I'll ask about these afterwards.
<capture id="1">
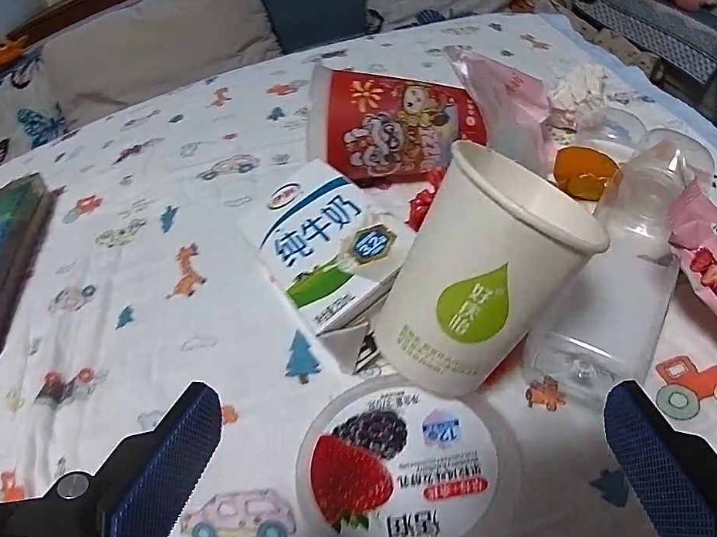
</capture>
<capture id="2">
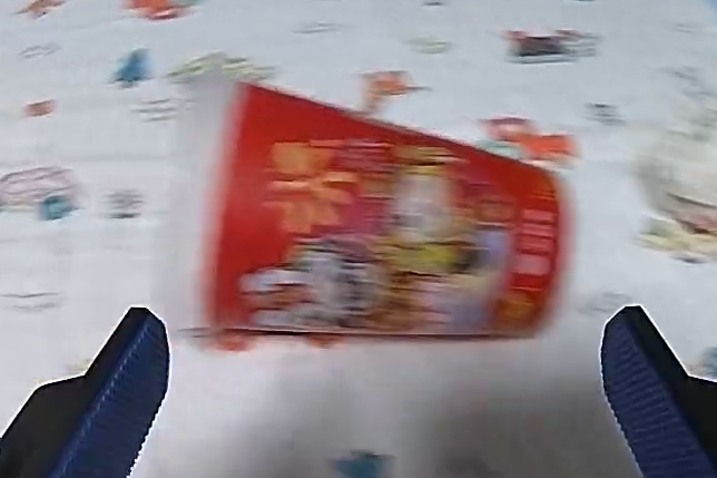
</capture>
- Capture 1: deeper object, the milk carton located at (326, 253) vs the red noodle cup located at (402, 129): The red noodle cup.
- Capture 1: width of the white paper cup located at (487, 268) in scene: 5 centimetres.
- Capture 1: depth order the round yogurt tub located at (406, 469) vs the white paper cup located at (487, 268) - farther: The round yogurt tub.
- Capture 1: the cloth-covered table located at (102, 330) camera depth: 26 centimetres.
